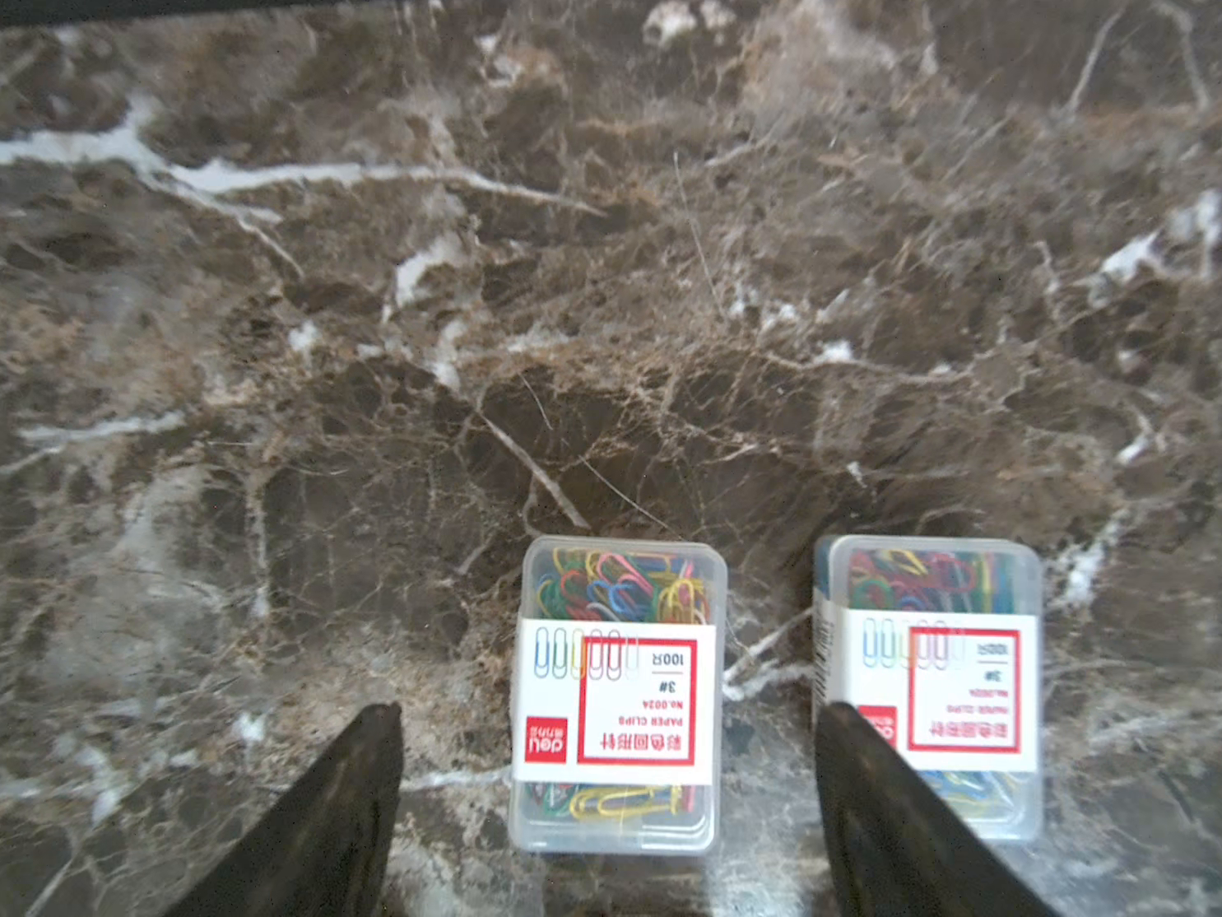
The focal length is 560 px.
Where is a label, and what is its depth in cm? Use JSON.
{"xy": [615, 685], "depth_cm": 13.4}
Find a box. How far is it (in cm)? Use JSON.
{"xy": [625, 602], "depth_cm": 13.6}
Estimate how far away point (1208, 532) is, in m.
0.164
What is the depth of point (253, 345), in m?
0.163
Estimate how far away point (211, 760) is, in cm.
15.5
